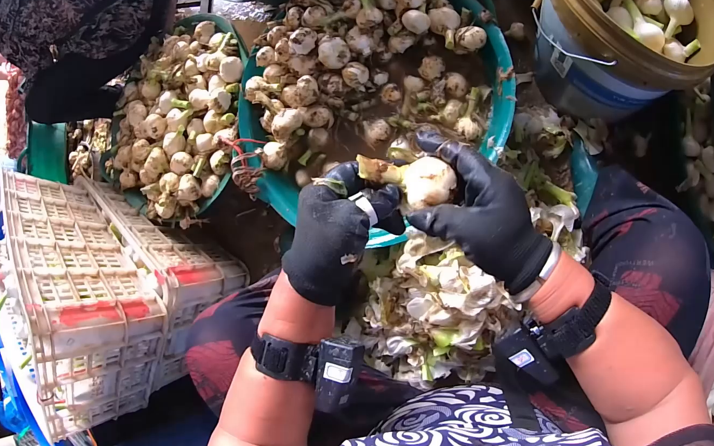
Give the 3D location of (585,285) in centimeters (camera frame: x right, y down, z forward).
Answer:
(17.6, 5.2, 21.1)

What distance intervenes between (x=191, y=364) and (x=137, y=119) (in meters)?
0.651

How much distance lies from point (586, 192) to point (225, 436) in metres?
0.677

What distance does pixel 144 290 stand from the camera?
549 millimetres

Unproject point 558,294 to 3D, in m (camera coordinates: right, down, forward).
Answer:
(0.151, 0.057, 0.215)

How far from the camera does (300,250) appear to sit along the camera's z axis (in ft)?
0.897

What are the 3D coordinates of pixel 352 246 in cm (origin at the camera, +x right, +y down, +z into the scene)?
(-0.4, 1.9, 26.1)

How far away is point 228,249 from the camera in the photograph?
3.052 ft

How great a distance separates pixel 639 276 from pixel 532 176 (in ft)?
1.421

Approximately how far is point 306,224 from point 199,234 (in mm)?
690

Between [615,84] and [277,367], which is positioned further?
[615,84]

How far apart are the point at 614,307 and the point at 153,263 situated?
729 mm

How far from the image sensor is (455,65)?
564mm

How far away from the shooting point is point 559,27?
0.376 metres

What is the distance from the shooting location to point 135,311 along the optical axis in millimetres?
486

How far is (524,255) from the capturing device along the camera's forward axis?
223 millimetres

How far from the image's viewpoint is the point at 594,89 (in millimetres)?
425

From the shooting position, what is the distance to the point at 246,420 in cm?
24.7

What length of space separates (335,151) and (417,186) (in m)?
0.404
